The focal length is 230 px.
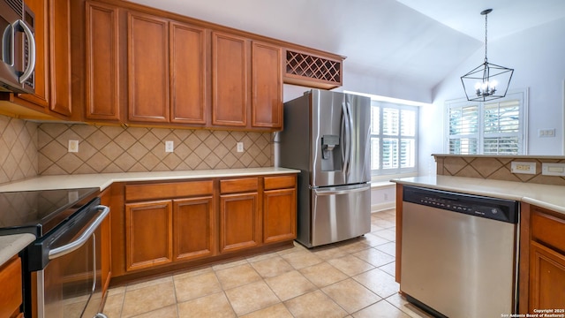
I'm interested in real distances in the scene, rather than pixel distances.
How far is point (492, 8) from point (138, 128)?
15.3 ft

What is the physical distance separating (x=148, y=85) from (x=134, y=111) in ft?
0.91

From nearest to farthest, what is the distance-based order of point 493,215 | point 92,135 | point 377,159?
point 493,215 < point 92,135 < point 377,159

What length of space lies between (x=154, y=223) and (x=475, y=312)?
7.61 feet

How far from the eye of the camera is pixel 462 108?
176 inches

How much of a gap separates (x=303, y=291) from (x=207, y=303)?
2.39ft

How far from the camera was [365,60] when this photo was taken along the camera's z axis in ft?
12.0

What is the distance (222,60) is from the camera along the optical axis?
2449 mm

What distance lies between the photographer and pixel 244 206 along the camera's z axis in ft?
7.81

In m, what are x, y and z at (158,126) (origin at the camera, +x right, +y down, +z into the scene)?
(-1.21, -0.31, 2.27)

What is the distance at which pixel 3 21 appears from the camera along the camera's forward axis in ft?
3.18

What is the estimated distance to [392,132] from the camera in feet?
15.4

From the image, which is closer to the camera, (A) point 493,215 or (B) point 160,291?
(A) point 493,215

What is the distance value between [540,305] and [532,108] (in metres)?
3.95

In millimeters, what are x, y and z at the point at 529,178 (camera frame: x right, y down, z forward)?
(1682, 135, 1586)

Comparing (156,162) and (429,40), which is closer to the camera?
(156,162)

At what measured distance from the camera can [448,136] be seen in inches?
184

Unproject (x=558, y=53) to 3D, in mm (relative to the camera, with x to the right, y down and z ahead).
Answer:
(3994, -1527, 3367)

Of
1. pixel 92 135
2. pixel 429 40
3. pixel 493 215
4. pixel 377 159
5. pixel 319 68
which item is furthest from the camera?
pixel 377 159

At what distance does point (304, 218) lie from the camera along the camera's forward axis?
8.77 feet

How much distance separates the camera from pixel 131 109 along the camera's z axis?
2.09 metres

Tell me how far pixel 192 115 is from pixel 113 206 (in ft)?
3.44

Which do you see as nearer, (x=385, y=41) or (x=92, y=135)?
(x=92, y=135)
